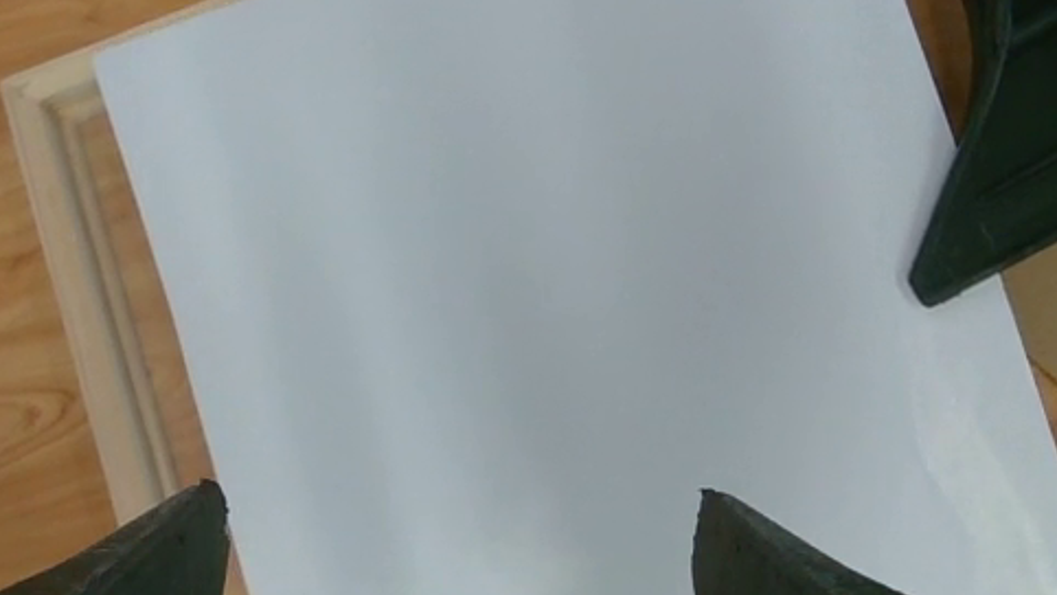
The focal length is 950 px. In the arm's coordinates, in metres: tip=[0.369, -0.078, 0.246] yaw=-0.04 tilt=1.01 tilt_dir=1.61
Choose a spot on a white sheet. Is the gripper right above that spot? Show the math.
White sheet: at (540, 159)
Where the gripper would land: (532, 509)
Gap right in the image ≈ 0.003 m
Gap up in the image ≈ 0.141 m
Image right, in the arm's axes = (cos(yaw), sin(yaw)) = (cos(-0.04), sin(-0.04)) = (0.999, -0.040)
Image up, in the arm's axes = (-sin(yaw), cos(yaw)) = (0.040, 0.999)
Move = gap right × image right + gap up × image up = 0.003 × (0.999, -0.040) + 0.141 × (0.040, 0.999) = (0.009, 0.141) m
Target = tip + move = (0.369, -0.078) + (0.009, 0.141) = (0.378, 0.063) m
Distance to move = √(0.009² + 0.141²) = 0.141 m
Lined up (within 0.02 m)? 0.141 ≥ 0.02, so no
